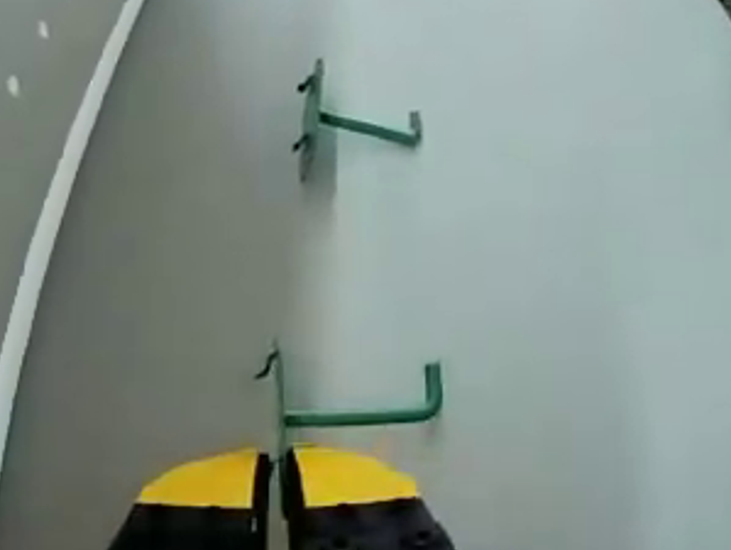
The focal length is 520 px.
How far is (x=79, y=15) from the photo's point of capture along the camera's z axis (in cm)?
15.1

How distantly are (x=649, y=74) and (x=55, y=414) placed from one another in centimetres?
27.8

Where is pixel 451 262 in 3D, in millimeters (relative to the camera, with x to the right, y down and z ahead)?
(27, -3, 162)

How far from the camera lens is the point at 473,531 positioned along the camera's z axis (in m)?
0.130

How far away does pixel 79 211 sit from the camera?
0.514ft

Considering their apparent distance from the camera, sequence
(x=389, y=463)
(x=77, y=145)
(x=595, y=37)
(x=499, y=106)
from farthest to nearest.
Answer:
(x=595, y=37) → (x=499, y=106) → (x=77, y=145) → (x=389, y=463)

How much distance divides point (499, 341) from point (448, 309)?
1.9 cm

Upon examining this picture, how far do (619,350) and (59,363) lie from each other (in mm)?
176

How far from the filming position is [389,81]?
0.191 m

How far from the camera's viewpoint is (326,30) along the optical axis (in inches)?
7.90

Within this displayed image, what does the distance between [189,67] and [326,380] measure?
0.441ft

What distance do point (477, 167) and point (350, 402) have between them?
0.092 meters

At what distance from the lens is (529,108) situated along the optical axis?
0.628 ft

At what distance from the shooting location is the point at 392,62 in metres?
0.195

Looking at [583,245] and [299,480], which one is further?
[583,245]

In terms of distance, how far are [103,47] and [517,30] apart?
0.182 meters

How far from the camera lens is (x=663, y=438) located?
0.144 meters

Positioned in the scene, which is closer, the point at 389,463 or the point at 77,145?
the point at 389,463

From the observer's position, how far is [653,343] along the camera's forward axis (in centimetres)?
15.7

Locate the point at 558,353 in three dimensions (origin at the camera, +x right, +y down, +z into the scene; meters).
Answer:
(0.061, 0.025, 0.153)

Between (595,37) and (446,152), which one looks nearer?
(446,152)

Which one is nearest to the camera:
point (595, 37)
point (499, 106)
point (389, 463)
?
point (389, 463)

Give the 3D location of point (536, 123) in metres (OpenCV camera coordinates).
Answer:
(0.069, -0.056, 0.189)
